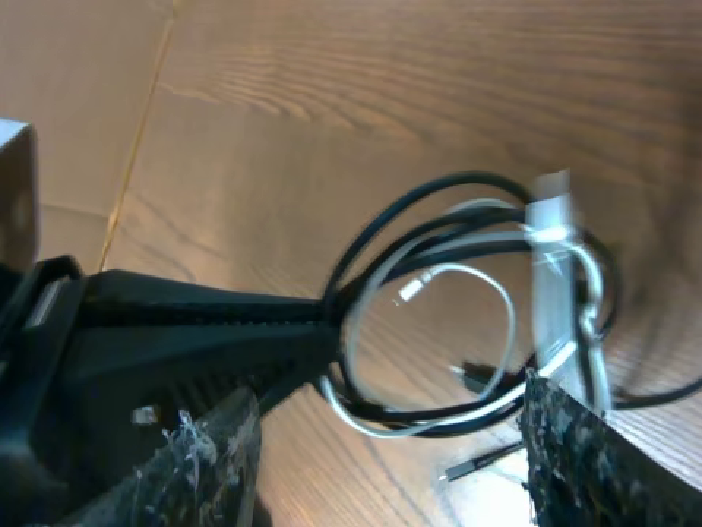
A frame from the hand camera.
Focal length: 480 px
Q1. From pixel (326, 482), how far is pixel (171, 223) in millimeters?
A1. roughly 472 millimeters

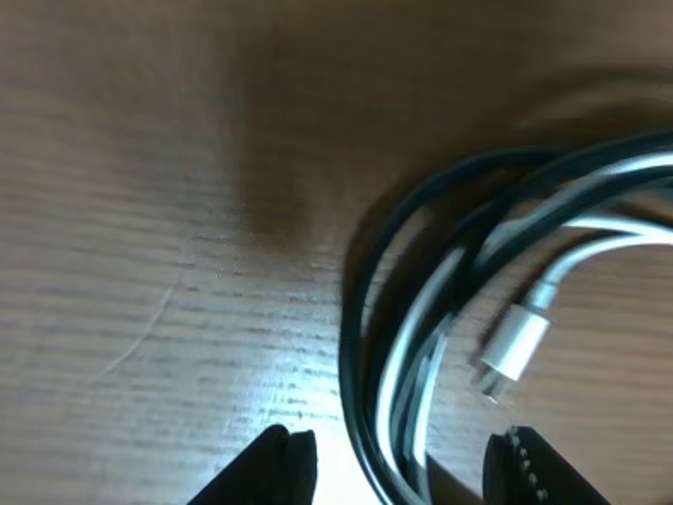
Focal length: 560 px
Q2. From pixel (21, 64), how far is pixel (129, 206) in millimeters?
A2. roughly 36 millimeters

